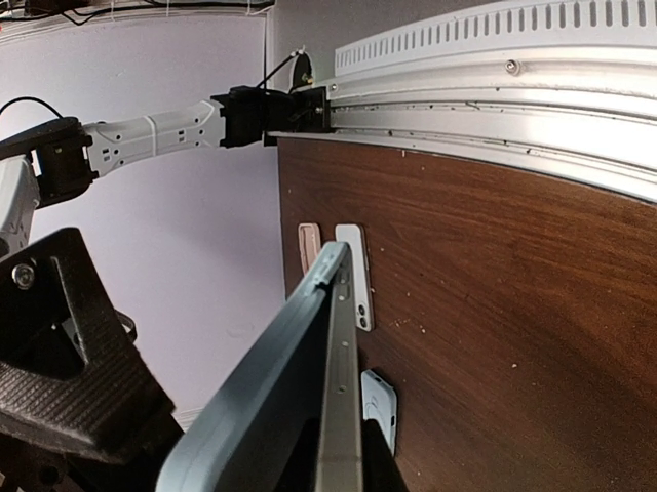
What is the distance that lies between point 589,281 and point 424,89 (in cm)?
21.7

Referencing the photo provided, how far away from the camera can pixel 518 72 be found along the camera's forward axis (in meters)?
0.199

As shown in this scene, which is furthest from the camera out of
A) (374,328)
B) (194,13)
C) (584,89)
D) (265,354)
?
(194,13)

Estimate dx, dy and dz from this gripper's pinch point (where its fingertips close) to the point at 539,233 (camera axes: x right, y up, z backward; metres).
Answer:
(0.143, 0.070, -0.125)

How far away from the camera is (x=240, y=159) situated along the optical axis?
722 mm

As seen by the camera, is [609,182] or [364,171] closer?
[609,182]

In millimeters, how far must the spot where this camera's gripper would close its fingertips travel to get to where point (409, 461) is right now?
428

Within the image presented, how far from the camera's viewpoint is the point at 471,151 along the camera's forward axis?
26.1 centimetres

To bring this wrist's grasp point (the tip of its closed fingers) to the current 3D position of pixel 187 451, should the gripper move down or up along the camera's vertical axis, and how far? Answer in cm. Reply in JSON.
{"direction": "up", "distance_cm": 1.7}

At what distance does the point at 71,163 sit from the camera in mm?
316

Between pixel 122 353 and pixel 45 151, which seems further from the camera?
pixel 45 151

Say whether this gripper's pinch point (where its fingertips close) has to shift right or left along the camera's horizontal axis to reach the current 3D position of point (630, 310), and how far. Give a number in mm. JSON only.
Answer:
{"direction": "right", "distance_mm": 181}

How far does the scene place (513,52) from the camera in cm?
19.7

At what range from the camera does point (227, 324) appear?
0.844 m

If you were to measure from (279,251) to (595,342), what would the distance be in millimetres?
737

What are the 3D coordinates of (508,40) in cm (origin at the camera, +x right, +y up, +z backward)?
(12.4, 15.7, -19.7)

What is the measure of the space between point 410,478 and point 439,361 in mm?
238

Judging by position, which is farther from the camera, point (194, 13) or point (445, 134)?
point (194, 13)

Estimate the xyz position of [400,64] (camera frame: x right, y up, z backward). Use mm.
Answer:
(63, 193, -307)

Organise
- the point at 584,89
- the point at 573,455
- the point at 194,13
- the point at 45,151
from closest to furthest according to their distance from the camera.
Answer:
1. the point at 584,89
2. the point at 573,455
3. the point at 45,151
4. the point at 194,13

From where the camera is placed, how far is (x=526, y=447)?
0.806 ft

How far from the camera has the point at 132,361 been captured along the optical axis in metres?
0.051

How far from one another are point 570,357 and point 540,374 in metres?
0.034

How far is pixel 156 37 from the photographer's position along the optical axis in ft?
1.762

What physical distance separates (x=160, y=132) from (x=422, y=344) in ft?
1.370

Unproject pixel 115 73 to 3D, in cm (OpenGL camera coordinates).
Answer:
(-44.4, 36.6, -52.5)

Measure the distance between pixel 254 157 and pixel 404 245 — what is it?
49.5 centimetres
